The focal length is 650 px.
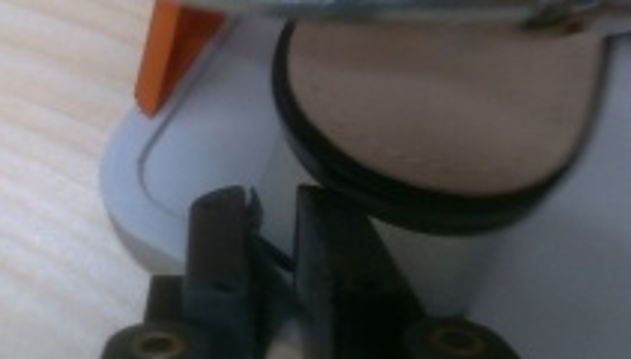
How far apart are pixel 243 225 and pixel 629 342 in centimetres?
9.2

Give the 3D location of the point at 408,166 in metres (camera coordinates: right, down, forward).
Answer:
(0.013, -0.002, 0.099)

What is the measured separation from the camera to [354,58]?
108 mm

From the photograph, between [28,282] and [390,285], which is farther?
[28,282]

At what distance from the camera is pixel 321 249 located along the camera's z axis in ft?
0.28

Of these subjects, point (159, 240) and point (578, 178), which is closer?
point (159, 240)

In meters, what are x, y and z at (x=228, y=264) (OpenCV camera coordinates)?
(-0.011, 0.011, 0.083)

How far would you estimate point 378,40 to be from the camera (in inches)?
4.36

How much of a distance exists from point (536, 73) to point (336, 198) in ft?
0.13

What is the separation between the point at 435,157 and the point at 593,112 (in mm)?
28

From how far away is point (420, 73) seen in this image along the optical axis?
0.354 ft

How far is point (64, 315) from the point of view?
0.14m

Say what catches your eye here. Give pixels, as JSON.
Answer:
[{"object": "silver-strapped sandal", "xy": [459, 34]}]

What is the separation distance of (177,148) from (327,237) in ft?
0.26

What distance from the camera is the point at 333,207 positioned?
9.3 cm

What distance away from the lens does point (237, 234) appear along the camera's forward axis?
0.09m

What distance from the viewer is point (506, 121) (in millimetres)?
105

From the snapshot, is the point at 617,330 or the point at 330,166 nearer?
the point at 330,166
